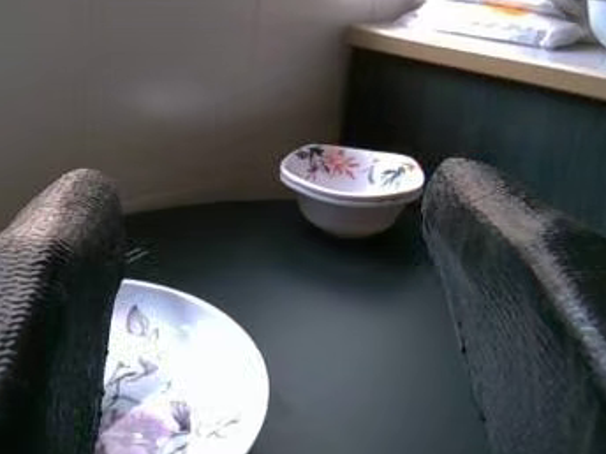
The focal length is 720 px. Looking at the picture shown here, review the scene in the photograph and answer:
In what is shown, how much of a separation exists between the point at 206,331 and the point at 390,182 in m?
0.303

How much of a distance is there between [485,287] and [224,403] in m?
0.313

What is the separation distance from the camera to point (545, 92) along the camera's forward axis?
0.667m

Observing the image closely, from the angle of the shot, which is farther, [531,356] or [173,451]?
[173,451]

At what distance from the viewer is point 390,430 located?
0.409 m

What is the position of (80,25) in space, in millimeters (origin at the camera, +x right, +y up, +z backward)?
(-182, 164, -548)

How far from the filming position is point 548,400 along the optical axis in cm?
7.2

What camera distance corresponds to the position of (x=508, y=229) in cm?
8.1

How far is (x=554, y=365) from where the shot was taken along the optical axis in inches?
2.78

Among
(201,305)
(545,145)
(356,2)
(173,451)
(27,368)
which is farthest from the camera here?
(356,2)

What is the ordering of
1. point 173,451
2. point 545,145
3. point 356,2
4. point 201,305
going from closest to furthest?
point 173,451
point 201,305
point 545,145
point 356,2

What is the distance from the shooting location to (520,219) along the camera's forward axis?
3.23 inches

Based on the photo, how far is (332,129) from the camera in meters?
0.834

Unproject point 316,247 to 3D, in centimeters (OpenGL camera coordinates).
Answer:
(0.9, -1.6, -62.6)

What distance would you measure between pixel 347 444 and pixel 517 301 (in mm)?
334

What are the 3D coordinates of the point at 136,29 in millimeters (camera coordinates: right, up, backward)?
(-145, 172, -591)

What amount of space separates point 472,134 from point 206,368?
1.412ft

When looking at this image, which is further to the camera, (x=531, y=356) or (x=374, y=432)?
(x=374, y=432)

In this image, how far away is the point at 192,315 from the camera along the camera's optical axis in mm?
432

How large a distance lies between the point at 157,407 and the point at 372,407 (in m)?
0.123

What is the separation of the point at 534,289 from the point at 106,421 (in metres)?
0.338

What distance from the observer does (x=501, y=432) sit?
8.4 cm
